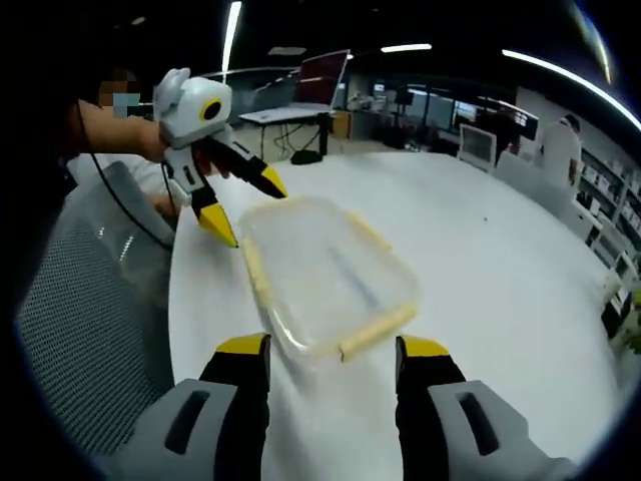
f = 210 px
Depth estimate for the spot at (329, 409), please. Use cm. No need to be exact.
13 cm.
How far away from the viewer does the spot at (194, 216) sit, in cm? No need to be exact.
34 cm.
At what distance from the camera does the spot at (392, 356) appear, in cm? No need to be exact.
17 cm.
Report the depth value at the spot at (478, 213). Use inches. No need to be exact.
16 in.
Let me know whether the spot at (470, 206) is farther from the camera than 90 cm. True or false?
False.
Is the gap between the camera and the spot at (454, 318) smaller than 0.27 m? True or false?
True.
